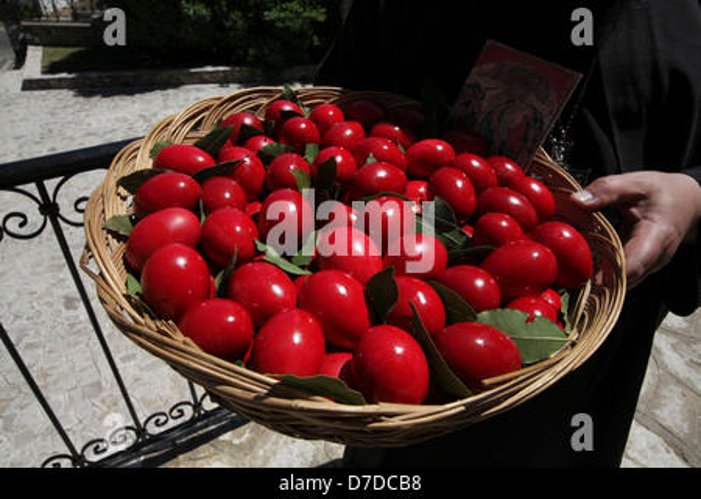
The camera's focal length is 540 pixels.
**What's the range from the camera to the bay leaf near x=436, y=359 (cm)? Reply in plain English.**
Approximately 36.6cm.

**What's the range from the camera to the point at x=502, y=113 (cm)? Reply in plain English.**
Approximately 54.7cm.

**What's the range from the camera to the point at x=343, y=166 (cm)? Reply in plain English.**
Approximately 51.4cm.

**What's the range from the camera to the point at x=594, y=63 (cm)? Reply in plain English.**
Approximately 48.8cm.

**What's the range from the camera to the point at x=628, y=60 (cm)? Reply in plain English.**
Approximately 47.9cm.

